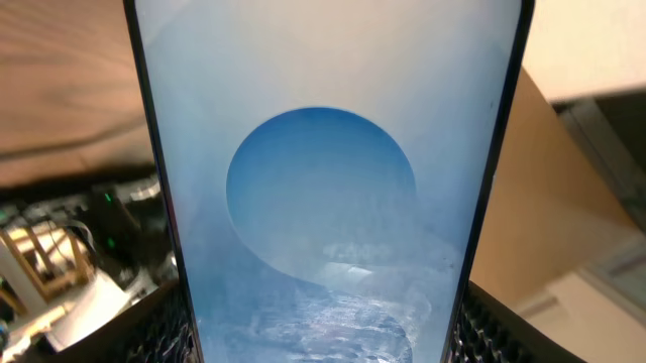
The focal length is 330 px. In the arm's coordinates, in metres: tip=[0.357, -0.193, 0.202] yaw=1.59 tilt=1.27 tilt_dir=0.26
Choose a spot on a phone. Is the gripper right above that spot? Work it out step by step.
Phone: pixel (328, 102)
Spot straight below the gripper: (322, 297)
Error right in the picture ≈ 0.032 m
Error up in the picture ≈ 0.021 m
Picture right, in the arm's axes = (cos(yaw), sin(yaw)) = (cos(1.59), sin(1.59)) = (-0.019, 1.000)
Picture up, in the arm's axes = (-sin(yaw), cos(yaw)) = (-1.000, -0.019)
Move = error right * picture right + error up * picture up = 0.032 * (-0.019, 1.000) + 0.021 * (-1.000, -0.019) = (-0.022, 0.032) m
New position = tip + move = (0.357, -0.193) + (-0.022, 0.032) = (0.335, -0.161) m
Length of the move = sqrt((-0.022)^2 + 0.032^2) = 0.039 m
Lined up (within 0.02 m)? 0.039 >= 0.02, so no
